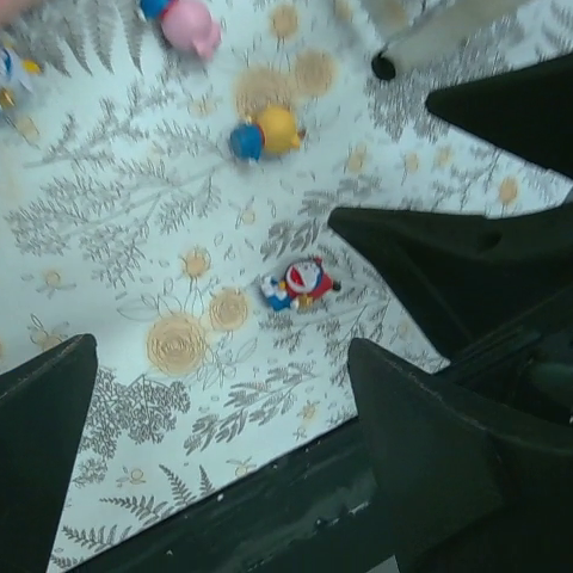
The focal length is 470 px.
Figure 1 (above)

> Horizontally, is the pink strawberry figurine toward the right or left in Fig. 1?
left
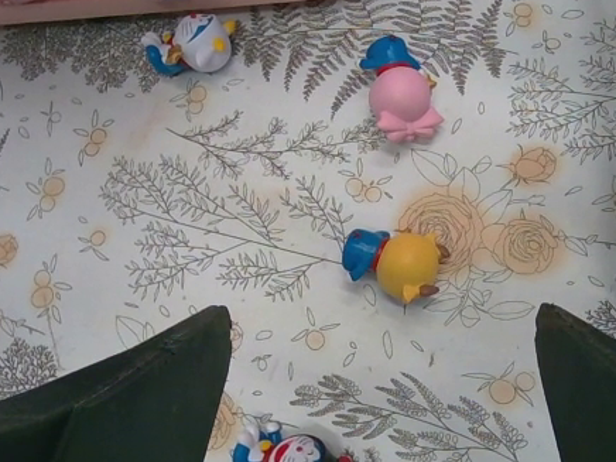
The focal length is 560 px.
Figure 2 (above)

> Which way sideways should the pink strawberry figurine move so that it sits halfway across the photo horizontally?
left
